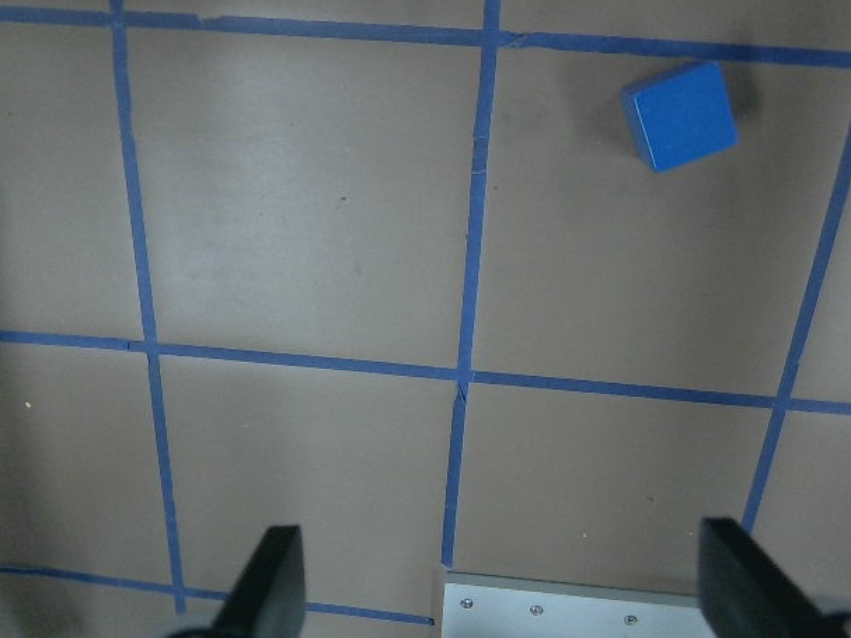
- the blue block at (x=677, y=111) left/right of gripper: Right
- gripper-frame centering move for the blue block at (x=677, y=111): Right by 12 cm, up by 14 cm
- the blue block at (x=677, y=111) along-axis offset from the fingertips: 23 cm
